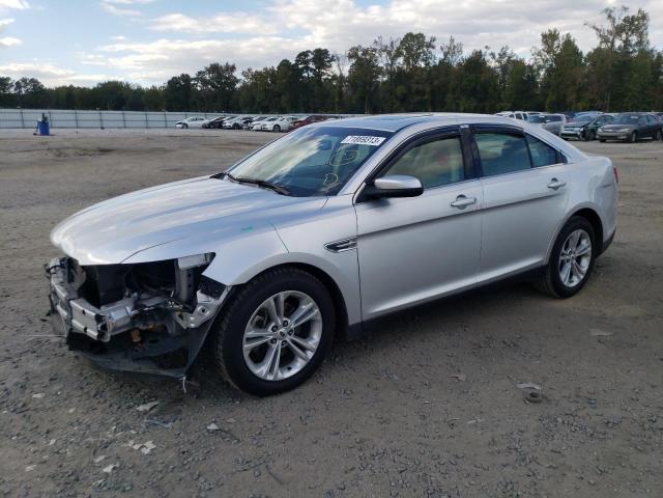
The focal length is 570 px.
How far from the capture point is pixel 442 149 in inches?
171

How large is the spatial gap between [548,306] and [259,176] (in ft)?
9.18

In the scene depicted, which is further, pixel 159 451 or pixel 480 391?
pixel 480 391

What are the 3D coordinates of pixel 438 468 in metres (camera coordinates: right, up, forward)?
(0.54, -1.10, 2.85)

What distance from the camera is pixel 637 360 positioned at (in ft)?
13.2

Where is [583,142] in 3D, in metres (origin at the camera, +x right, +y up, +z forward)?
(14.43, 6.07, 32.50)

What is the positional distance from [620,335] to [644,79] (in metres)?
75.5

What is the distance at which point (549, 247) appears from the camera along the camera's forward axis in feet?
16.3

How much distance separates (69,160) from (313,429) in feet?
62.0

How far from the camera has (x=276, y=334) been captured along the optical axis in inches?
137

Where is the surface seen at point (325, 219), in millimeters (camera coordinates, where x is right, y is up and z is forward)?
(-36, 187, 3605)

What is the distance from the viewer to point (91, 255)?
3332 mm

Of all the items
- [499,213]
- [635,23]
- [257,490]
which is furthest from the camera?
[635,23]

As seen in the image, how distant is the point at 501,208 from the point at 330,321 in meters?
1.78

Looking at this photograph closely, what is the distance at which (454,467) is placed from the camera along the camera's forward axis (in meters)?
2.86

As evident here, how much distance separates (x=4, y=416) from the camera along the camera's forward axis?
130 inches

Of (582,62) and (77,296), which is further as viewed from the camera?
(582,62)

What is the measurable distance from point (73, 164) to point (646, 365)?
17.9m

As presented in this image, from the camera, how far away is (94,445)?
303 centimetres

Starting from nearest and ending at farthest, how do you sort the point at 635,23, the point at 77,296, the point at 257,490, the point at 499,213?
the point at 257,490
the point at 77,296
the point at 499,213
the point at 635,23

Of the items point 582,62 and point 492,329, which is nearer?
point 492,329

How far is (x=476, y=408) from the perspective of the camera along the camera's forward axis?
11.2 feet

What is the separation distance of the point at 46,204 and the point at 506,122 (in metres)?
8.68
